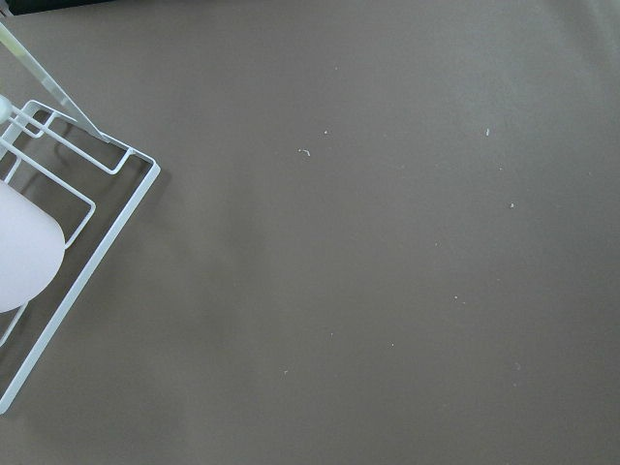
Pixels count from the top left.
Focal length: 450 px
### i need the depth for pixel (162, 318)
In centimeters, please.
35.8 centimeters.

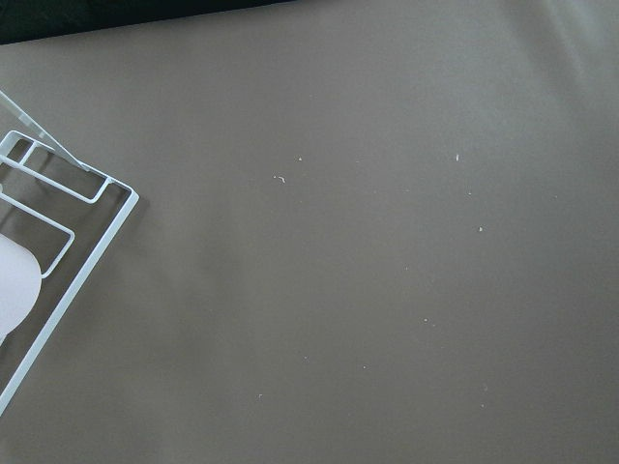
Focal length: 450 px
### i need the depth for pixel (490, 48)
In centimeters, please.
45.5 centimeters.

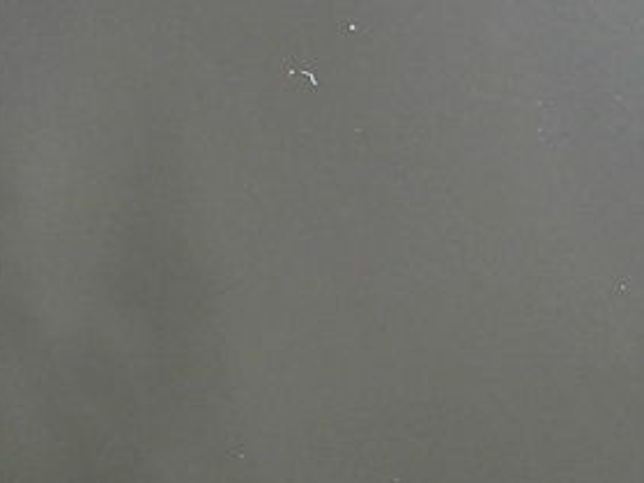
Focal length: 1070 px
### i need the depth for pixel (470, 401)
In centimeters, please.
36.2 centimeters.

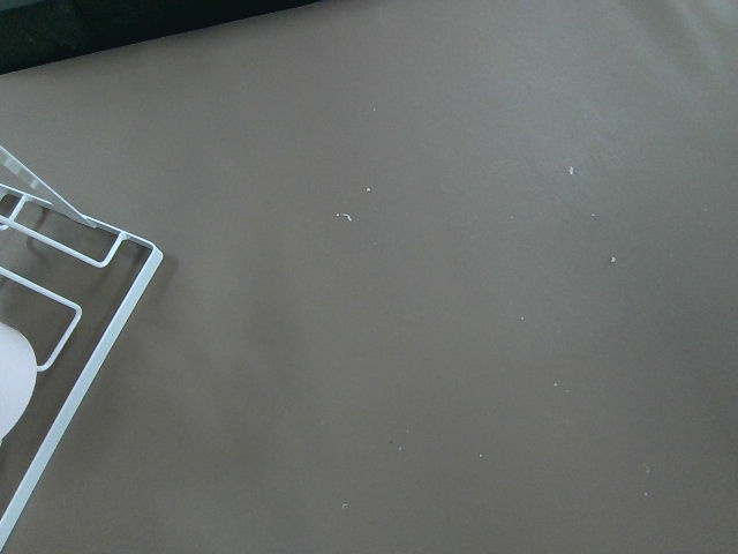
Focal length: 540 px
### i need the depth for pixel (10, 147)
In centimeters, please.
39.5 centimeters.

